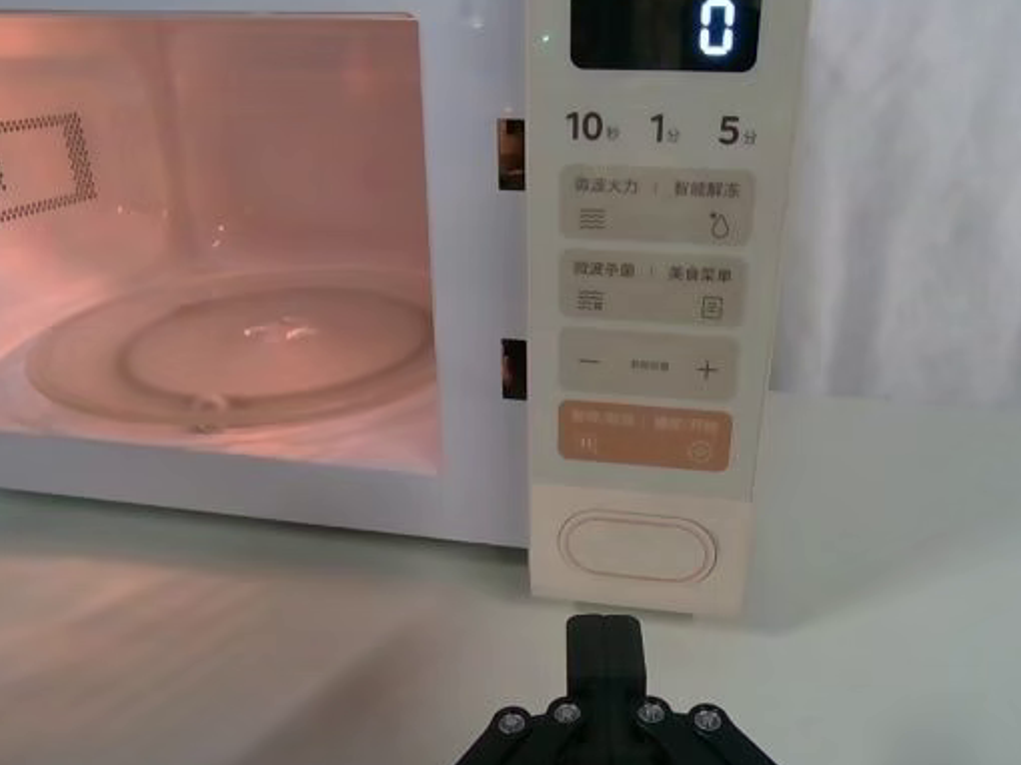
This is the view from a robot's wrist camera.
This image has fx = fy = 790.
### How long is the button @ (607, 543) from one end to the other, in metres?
about 0.058 m

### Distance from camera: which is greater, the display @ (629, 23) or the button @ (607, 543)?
the button

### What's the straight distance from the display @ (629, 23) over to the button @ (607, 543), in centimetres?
about 17.7 cm

